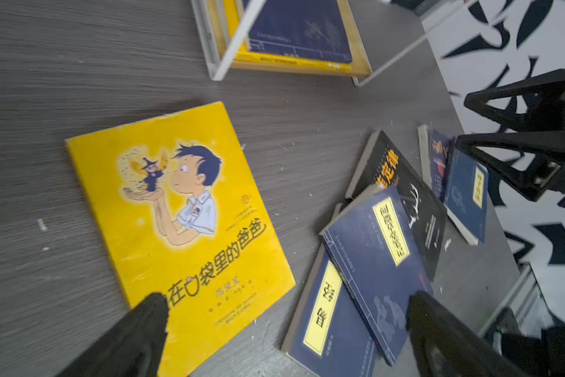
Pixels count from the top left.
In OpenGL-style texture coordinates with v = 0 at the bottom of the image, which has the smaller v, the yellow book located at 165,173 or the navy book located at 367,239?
the navy book

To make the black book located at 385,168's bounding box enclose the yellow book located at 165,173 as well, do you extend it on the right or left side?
left

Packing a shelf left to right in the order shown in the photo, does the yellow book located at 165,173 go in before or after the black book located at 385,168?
before

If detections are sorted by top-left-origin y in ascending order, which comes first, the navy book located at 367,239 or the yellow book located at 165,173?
the yellow book

